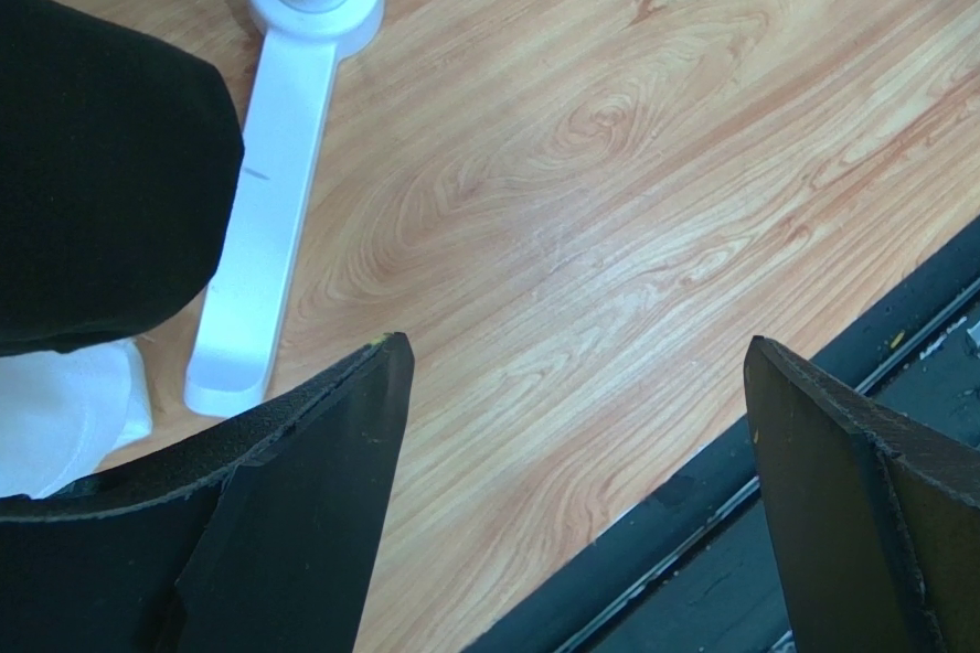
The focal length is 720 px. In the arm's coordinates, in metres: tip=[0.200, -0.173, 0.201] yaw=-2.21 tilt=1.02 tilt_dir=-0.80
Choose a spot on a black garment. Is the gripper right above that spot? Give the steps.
Black garment: pixel (13, 140)
Spot straight below the gripper: (474, 352)
Gap right in the image ~ -0.095 m
Gap up in the image ~ 0.031 m
Image right, in the arm's axes = (cos(yaw), sin(yaw)) = (cos(-2.21), sin(-2.21)) = (-0.597, -0.803)
Image up, in the arm's axes = (-sin(yaw), cos(yaw)) = (0.803, -0.597)
Move = gap right * image right + gap up * image up = -0.095 * (-0.597, -0.803) + 0.031 * (0.803, -0.597) = (0.082, 0.058) m
Goal = tip + move = (0.200, -0.173) + (0.082, 0.058) = (0.282, -0.115) m
Distance to move = sqrt(0.082**2 + 0.058**2) = 0.100 m
Lined up (within 0.02 m)? 0.100 >= 0.02, so no
